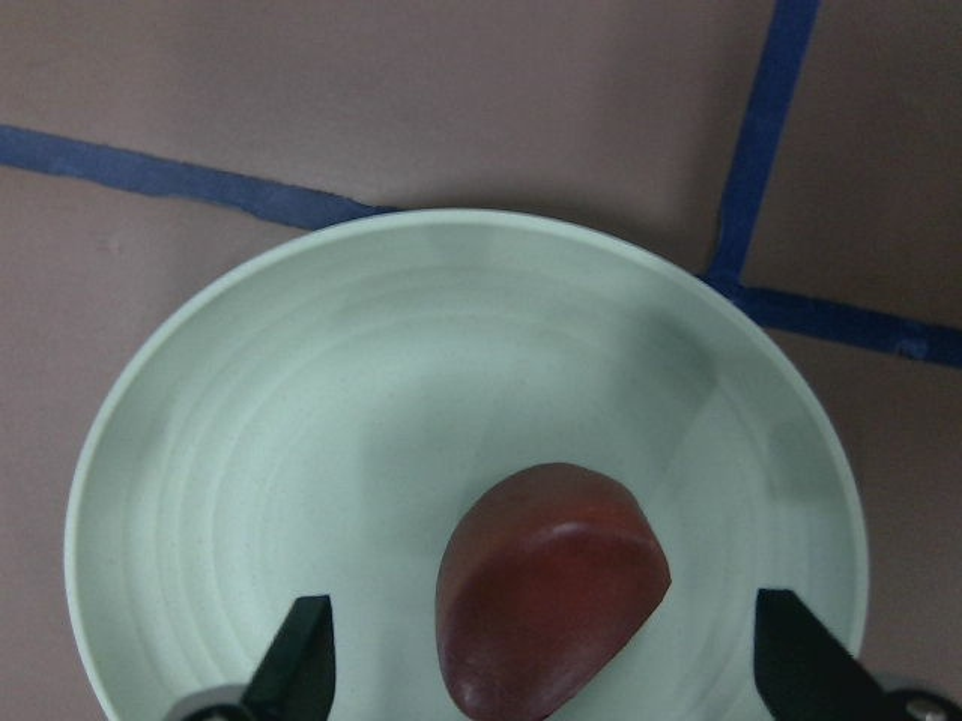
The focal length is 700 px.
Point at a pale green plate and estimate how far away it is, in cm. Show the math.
Position in the image: (298, 439)
Edge pixels: (78, 465), (847, 465)
Apparent span = 847 − 78 = 769 px
Real span ≈ 18.3 cm
Distance = focal length × real span / apparent span = 700 × 18.3 / 769 = 16.7 cm
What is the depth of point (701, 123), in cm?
16.8
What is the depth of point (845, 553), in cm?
17.1
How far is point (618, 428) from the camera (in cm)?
18.3
